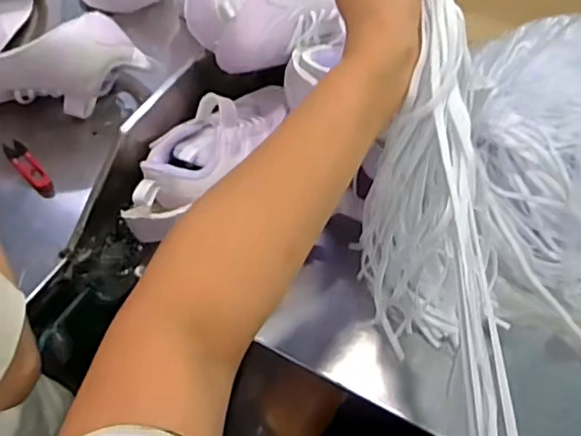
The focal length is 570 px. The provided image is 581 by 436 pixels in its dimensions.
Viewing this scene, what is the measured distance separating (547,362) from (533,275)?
0.283ft

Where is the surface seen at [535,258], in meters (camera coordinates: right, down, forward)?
(0.244, 0.041, 0.563)

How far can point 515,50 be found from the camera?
0.591 meters

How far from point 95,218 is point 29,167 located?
12.8cm

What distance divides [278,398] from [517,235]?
2.463 feet

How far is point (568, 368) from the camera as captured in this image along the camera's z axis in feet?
1.735

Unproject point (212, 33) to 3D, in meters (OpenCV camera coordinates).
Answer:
(-0.078, -0.186, 0.583)

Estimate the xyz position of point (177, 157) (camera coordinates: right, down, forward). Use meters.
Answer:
(-0.115, -0.061, 0.583)

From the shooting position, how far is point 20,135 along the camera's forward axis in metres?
0.741

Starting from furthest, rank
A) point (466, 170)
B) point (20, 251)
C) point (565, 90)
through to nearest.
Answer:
point (20, 251)
point (565, 90)
point (466, 170)

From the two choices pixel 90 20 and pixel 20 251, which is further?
pixel 20 251

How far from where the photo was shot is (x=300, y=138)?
346 millimetres

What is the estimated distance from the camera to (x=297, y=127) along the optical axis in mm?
347

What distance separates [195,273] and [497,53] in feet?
1.449

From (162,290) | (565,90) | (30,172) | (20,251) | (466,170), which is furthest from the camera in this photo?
(20,251)

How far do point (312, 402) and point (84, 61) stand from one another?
0.776 metres

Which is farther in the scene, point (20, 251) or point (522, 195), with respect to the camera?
point (20, 251)

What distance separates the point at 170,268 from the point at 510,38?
0.472m

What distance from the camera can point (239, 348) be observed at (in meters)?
0.341

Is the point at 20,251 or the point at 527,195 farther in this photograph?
the point at 20,251

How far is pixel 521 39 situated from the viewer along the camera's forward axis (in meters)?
0.600

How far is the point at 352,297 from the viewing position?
0.589 meters

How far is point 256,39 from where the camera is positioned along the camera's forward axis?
57.7 cm
